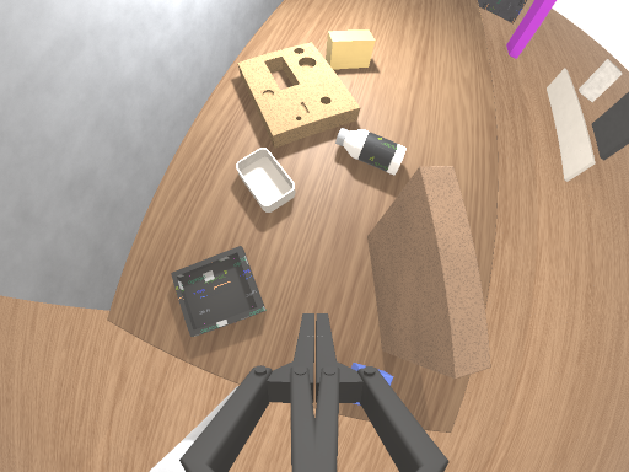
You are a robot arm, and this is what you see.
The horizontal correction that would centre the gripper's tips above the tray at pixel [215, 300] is 14.2 centimeters.
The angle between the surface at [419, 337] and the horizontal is 90 degrees.
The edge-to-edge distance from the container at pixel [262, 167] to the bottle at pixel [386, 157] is 10.2 centimeters.
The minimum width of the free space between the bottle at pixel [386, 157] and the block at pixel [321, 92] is 2.6 centimeters.
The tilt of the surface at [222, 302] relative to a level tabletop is 0 degrees.
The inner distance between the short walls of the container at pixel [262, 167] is 9.2 centimeters.
